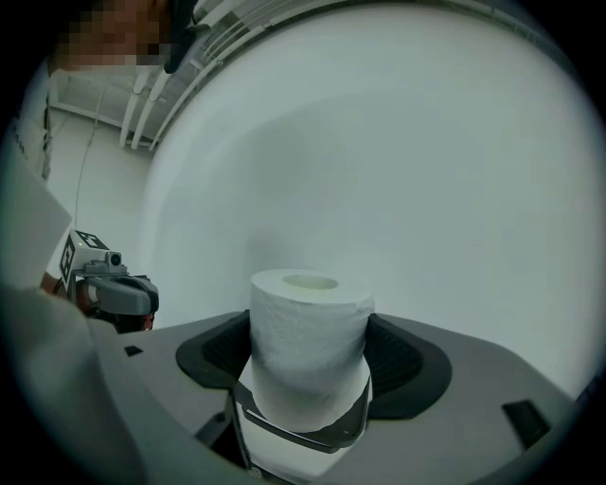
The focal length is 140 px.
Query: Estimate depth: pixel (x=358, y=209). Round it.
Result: 0.17 m
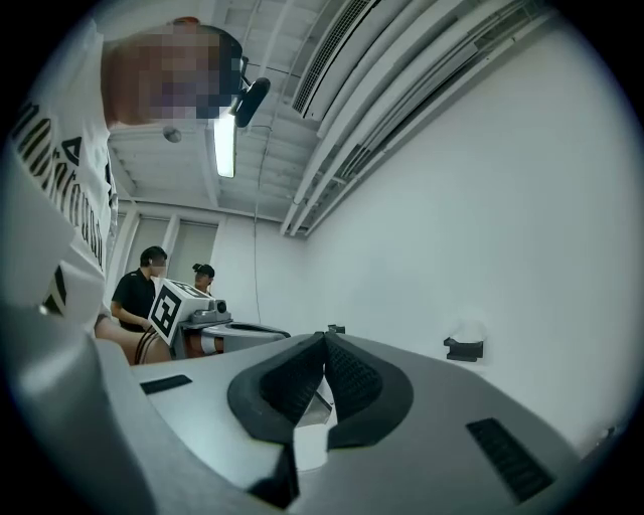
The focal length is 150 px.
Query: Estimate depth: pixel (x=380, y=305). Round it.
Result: 1.02 m
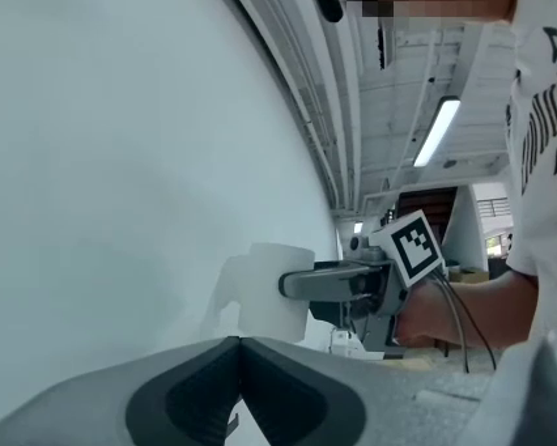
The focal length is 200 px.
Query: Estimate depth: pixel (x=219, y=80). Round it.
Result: 0.49 m
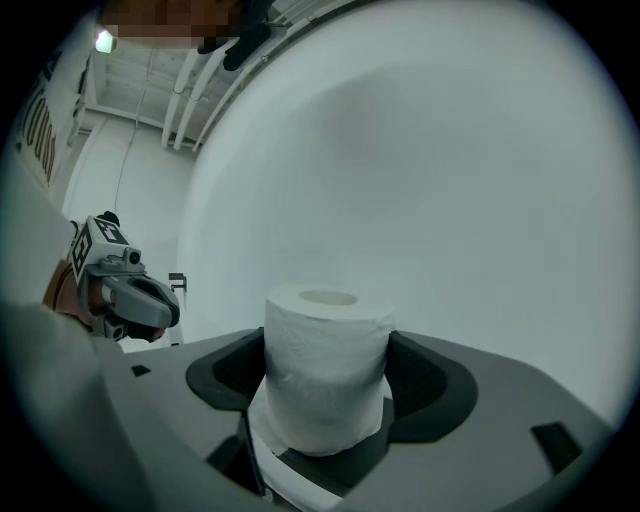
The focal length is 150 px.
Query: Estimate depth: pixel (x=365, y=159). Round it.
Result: 0.16 m
